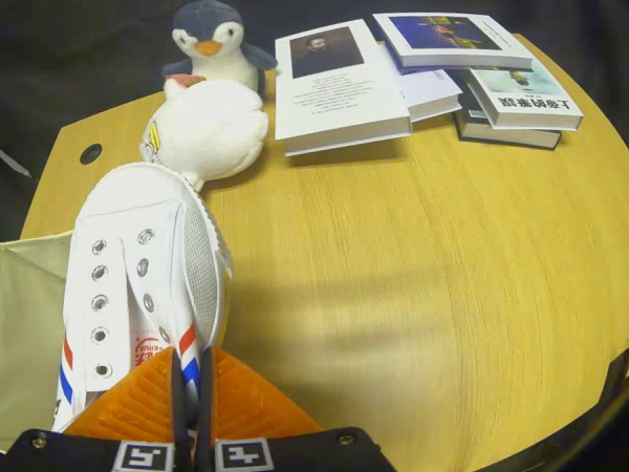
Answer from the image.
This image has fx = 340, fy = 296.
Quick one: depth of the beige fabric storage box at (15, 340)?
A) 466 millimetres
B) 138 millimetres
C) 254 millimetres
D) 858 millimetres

C) 254 millimetres

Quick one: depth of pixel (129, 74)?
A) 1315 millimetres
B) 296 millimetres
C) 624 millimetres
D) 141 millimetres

C) 624 millimetres

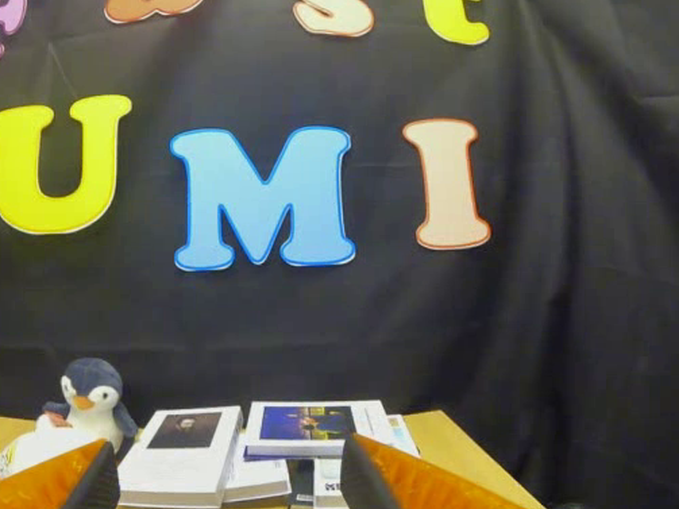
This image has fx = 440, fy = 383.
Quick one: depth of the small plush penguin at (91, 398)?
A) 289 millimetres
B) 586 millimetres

B) 586 millimetres

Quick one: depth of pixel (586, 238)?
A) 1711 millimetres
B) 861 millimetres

B) 861 millimetres

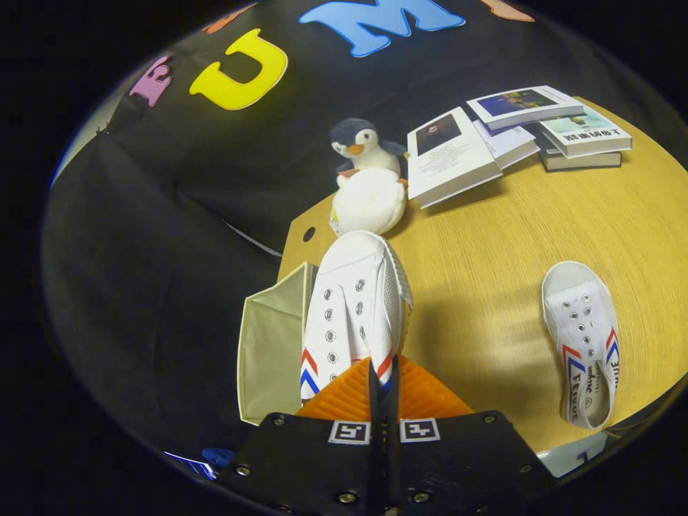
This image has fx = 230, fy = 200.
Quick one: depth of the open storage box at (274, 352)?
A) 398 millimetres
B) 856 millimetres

A) 398 millimetres

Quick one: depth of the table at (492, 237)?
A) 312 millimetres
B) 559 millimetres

A) 312 millimetres

